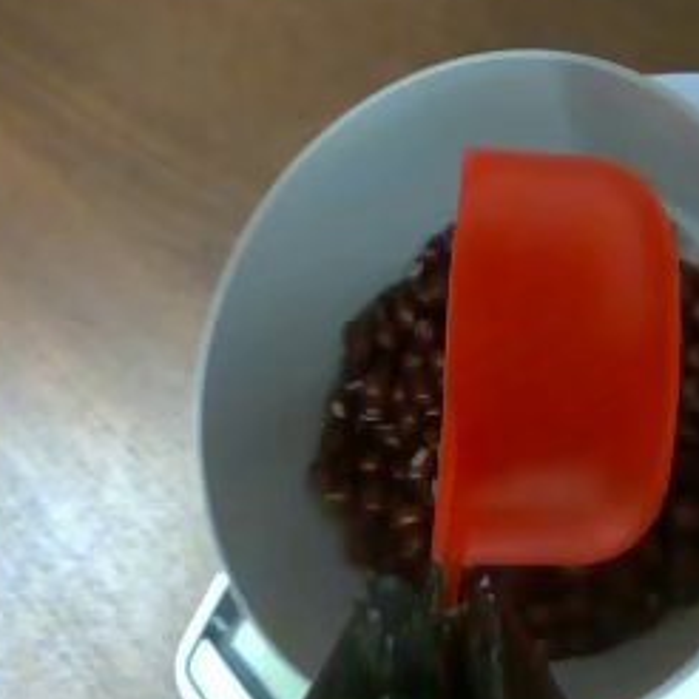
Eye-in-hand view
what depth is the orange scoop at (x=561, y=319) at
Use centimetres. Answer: 11.2 cm or so.
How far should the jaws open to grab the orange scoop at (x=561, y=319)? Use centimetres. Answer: I'd say 2.9 cm.
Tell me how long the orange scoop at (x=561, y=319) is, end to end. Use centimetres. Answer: Looks like 5.2 cm.
